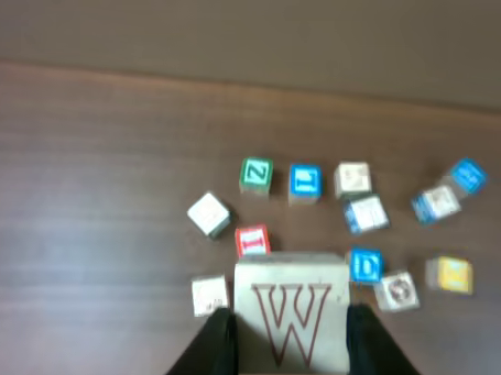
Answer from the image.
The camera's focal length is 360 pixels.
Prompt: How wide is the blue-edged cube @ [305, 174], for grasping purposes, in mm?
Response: 33 millimetres.

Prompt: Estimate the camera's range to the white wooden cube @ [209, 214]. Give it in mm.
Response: 351 millimetres.

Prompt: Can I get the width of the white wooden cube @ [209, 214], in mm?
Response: 37 millimetres.

